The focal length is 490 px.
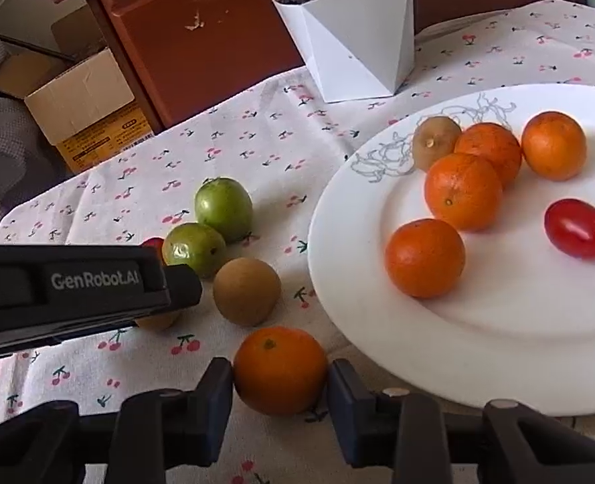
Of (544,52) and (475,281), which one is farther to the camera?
(544,52)

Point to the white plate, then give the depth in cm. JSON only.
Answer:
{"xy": [551, 393], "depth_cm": 12.6}

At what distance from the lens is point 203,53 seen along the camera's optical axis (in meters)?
0.393

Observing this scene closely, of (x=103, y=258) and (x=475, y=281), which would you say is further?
(x=475, y=281)

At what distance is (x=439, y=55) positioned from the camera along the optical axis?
381 mm

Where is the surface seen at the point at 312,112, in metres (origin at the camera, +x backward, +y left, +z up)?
(-0.362, -0.011, 0.096)

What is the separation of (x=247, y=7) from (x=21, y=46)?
1.721ft

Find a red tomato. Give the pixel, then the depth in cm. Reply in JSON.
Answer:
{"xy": [579, 227], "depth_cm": 16.1}

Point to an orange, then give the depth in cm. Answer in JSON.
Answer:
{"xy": [281, 371], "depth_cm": 13.5}

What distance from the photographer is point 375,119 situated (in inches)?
12.30

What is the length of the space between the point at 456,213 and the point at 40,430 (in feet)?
0.539

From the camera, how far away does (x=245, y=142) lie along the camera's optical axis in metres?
0.361

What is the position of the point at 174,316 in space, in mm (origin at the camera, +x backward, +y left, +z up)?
(-221, 56, -34)

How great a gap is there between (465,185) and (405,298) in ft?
0.166

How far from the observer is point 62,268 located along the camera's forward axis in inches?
4.15

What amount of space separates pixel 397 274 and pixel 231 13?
298mm

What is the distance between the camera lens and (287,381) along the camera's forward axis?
0.134 meters

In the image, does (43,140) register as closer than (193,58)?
No

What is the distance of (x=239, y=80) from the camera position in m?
0.415

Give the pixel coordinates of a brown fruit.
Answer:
[438,142]

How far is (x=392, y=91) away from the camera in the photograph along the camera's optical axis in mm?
345
